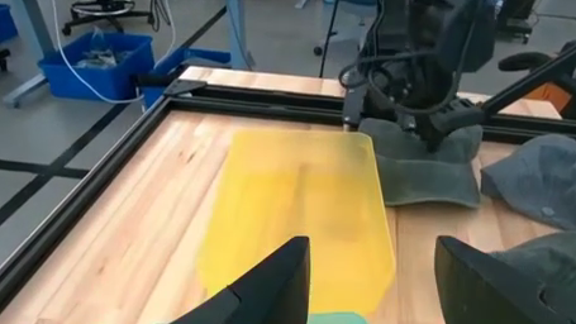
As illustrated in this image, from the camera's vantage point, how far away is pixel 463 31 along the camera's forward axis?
398mm

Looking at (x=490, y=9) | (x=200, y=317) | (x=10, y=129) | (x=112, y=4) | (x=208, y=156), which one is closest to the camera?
(x=200, y=317)

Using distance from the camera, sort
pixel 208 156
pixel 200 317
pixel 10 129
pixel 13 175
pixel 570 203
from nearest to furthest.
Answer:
pixel 200 317
pixel 570 203
pixel 208 156
pixel 13 175
pixel 10 129

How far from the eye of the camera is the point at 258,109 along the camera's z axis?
2.438 feet

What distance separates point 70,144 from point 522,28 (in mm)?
3895

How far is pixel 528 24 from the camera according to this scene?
3814 millimetres

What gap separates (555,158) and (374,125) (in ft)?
0.850

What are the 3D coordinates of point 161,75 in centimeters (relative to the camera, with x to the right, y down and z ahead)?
(-76.0, -52.5, 264.8)

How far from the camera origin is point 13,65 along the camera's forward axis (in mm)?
3092

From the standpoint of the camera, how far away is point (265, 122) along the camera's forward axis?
2.400 feet

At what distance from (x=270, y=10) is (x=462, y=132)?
12.366ft

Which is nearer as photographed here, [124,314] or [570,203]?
[124,314]

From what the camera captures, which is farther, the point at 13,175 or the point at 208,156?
the point at 13,175

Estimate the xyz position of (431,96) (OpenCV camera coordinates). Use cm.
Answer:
(17.2, -7.8, 48.0)

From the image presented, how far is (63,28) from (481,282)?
4000mm

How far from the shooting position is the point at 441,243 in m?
0.099

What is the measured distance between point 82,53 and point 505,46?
3379 millimetres

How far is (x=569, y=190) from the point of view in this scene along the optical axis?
501 millimetres

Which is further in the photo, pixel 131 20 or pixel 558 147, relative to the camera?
pixel 131 20

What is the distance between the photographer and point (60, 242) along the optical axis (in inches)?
19.87

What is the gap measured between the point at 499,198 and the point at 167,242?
0.450 metres

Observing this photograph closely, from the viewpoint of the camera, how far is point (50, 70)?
8.780ft

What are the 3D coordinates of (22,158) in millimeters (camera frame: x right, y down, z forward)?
(-1304, -10, 2196)
